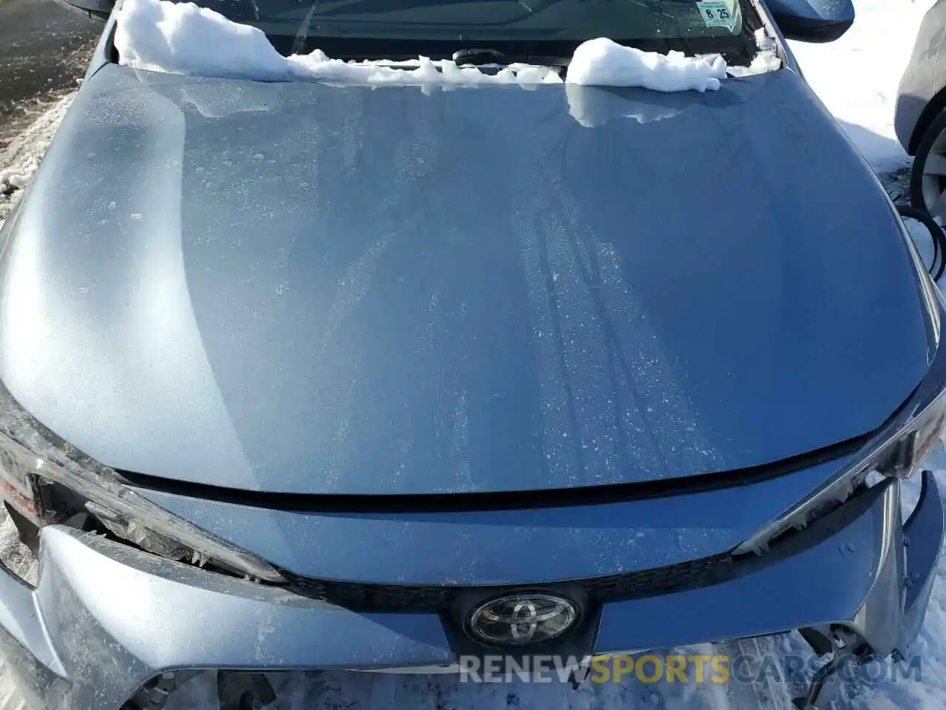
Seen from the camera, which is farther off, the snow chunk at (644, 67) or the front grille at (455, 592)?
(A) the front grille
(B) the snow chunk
(B) the snow chunk
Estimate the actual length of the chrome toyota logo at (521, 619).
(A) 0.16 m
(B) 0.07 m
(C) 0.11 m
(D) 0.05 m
(A) 0.16 m
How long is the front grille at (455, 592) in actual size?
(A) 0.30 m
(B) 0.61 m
(B) 0.61 m
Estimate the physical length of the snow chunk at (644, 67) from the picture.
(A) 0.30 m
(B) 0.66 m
(A) 0.30 m
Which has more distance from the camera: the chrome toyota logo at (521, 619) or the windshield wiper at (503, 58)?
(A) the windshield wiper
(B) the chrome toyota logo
(A) the windshield wiper
